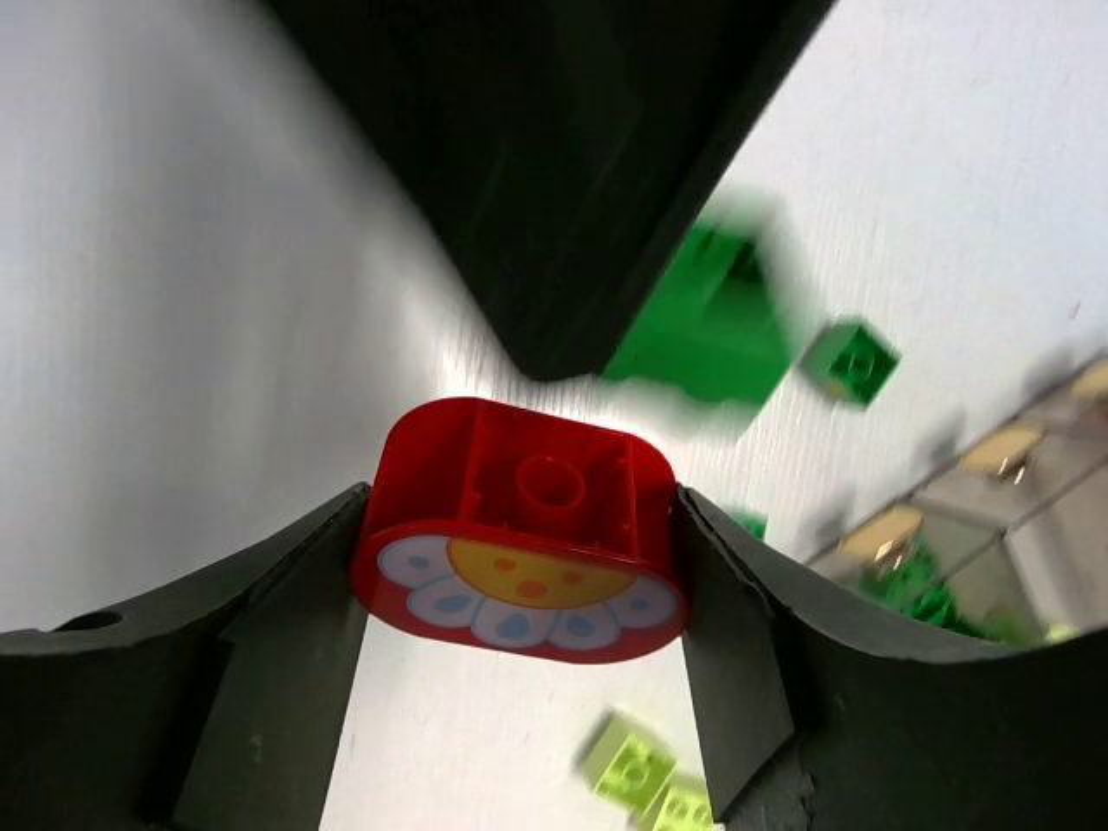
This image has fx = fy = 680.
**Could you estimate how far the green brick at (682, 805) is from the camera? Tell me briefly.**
The z-distance from the camera to the green brick at (682, 805) is 330 mm.

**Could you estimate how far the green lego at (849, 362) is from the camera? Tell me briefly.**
The z-distance from the camera to the green lego at (849, 362) is 324 mm.

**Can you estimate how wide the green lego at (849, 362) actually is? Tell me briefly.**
To fit around the green lego at (849, 362), the fingers should spread 38 mm.

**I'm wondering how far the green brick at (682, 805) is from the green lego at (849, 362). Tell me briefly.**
The green lego at (849, 362) and the green brick at (682, 805) are 231 mm apart.

